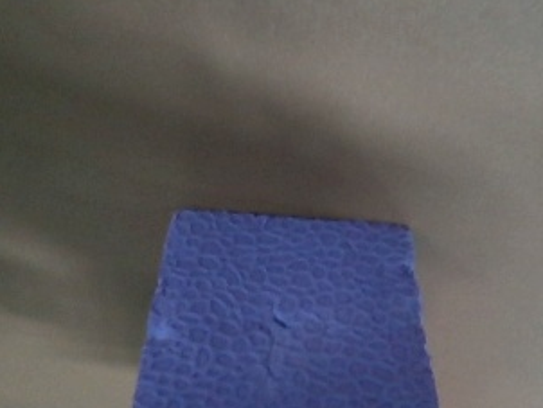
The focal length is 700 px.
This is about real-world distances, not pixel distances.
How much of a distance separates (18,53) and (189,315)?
2.52 inches

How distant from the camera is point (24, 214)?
17.5 centimetres

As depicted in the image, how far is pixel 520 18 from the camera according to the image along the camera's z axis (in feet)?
0.438

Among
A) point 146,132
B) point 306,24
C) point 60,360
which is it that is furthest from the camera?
point 60,360

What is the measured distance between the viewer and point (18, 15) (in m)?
0.139

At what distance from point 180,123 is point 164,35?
0.022m

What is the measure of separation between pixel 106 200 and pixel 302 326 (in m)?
0.057

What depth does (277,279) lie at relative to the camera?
160 mm

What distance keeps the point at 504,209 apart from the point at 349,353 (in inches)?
2.19

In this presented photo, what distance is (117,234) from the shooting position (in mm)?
179

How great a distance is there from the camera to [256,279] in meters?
0.159

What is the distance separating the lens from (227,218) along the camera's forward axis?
172mm

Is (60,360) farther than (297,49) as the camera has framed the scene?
Yes

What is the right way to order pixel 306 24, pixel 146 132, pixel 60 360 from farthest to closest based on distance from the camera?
pixel 60 360 > pixel 146 132 > pixel 306 24

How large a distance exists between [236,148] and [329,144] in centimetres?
2.1

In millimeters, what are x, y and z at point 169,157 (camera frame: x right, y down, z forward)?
(-23, -11, 162)

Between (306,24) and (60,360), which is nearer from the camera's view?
(306,24)

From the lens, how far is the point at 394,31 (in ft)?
0.450

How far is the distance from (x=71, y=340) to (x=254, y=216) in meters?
0.073

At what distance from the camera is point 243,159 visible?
0.530ft

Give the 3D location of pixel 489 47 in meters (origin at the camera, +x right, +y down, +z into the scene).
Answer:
(0.045, -0.032, 0.138)

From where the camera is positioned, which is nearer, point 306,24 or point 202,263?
point 306,24

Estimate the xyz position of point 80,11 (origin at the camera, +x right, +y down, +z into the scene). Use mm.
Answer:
(-37, -37, 138)
